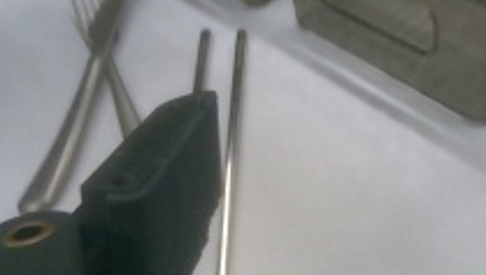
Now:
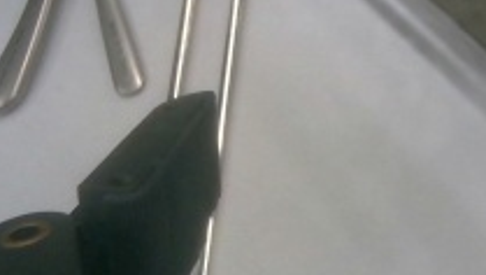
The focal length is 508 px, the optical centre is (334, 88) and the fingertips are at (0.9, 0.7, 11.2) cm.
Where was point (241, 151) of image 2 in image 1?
[248, 215]
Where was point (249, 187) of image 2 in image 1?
[257, 244]
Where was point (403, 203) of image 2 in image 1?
[395, 237]
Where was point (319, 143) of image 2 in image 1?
[315, 199]
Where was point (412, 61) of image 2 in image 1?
[388, 126]
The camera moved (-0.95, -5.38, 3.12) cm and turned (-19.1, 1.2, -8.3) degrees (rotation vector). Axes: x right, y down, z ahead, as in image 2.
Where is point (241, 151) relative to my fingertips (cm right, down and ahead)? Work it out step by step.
Match in image 1: (248, 215)
Lens distortion: small
With the camera's turn undone = (248, 215) rotated by (19.1, -1.2, 8.3) degrees = (234, 30)
Disparity in y = 30 - 151 = -121 px
Pixels from centre = 30 - 88 = -58 px
Depth = (focal length * move down - pixels from centre * move ahead) / disparity = (508 * (-5.38) - (-58) * 3.12) / (-121) = (-2733.04 - (-180.96)) / (-121) = -2552.08 / (-121) = 21.1 cm
Right of the camera = (x - centre x) * depth / focal length = (241 - 334) * 21.1 / 508 = -3.9 cm
Down from the camera = (y - centre y) * depth / focal length = (151 - 88) * 21.1 / 508 = 2.6 cm
Offset = (right, down, depth) - fingertips = (-3.9, 2.6, 21.1) - (0.9, 0.7, 11.2) = (-4.8, 1.9, 9.9) cm
Between the fingers? no
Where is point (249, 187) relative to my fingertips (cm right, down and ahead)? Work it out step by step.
Match in image 1: (257, 244)
Lens distortion: small
With the camera's turn undone = (257, 244) rotated by (19.1, -1.2, 8.3) degrees = (240, 58)
Disparity in y = 58 - 187 = -129 px
Pixels from centre = 58 - 88 = -30 px
Depth = (focal length * move down - pixels from centre * move ahead) / disparity = (508 * (-5.38) - (-30) * 3.12) / (-129) = (-2733.04 - (-93.6)) / (-129) = -2639.44 / (-129) = 20.5 cm
Right of the camera = (x - centre x) * depth / focal length = (249 - 334) * 20.5 / 508 = -3.4 cm
Down from the camera = (y - centre y) * depth / focal length = (187 - 88) * 20.5 / 508 = 4.0 cm
Offset = (right, down, depth) - fingertips = (-3.4, 4.0, 20.5) - (0.9, 0.7, 11.2) = (-4.3, 3.3, 9.3) cm
Between the fingers? no
